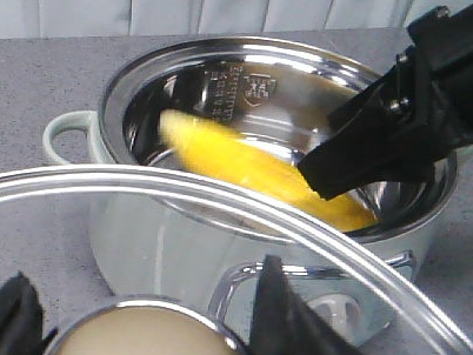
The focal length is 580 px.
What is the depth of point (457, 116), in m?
0.293
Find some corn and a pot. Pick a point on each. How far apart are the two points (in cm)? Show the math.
Corn: pixel (208, 148), depth ~ 42.0 cm
Pot: pixel (273, 89), depth ~ 48.1 cm
Gap in the image plane ~ 8.0 cm
Depth gap = 48.1 - 42.0 = 6.1 cm
Total distance = sqrt(gap in the image plane**2 + depth gap**2) = sqrt(8.0**2 + 6.1**2) = 10.1 cm
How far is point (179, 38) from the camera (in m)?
0.767
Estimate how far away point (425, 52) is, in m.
0.300
